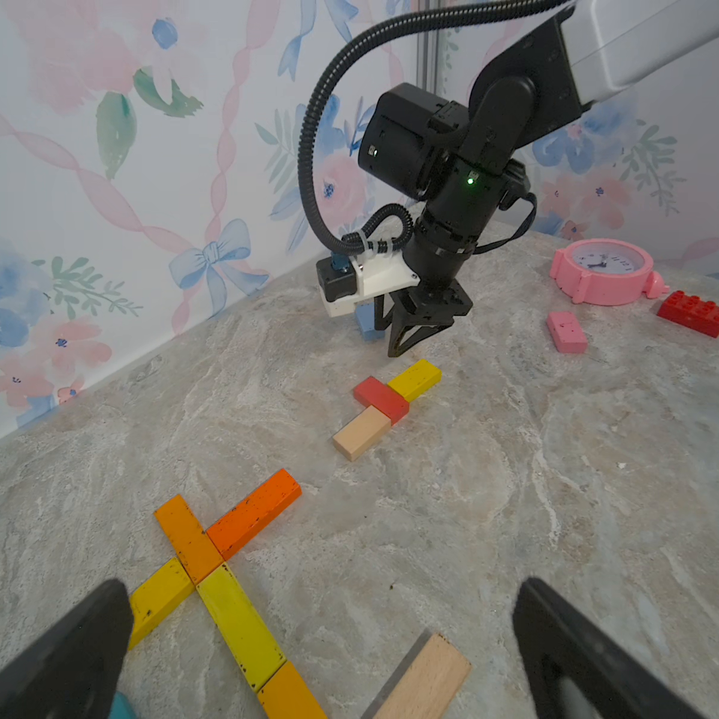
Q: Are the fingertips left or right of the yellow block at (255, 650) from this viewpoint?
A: right
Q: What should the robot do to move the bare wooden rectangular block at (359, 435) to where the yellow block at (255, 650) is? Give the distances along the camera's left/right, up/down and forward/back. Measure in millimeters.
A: 86 left, 124 down and 127 back
